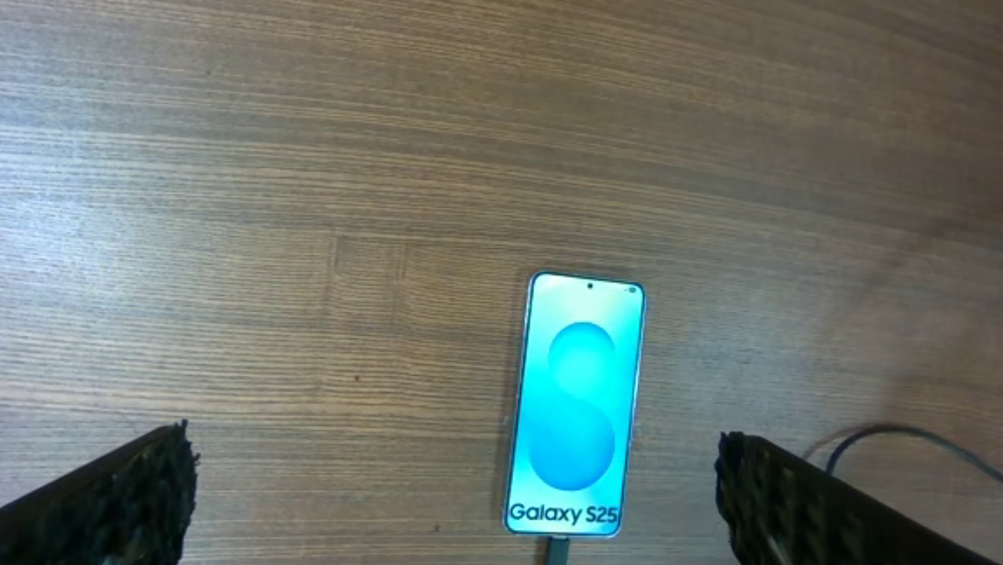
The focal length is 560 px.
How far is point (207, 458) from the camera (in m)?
0.283
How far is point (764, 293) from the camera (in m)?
0.352
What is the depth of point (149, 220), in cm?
28.0
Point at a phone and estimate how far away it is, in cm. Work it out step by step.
Position in the image: (588, 311)
Edge pixels: (561, 534), (589, 277)
Span in pixels = sqrt((589 - 561)**2 + (534 - 277)**2) = 259 px
True span ~ 14.4 cm
Distance from the camera = focal length * true span / span in pixels = 560 * 14.4 / 259 = 31.1 cm
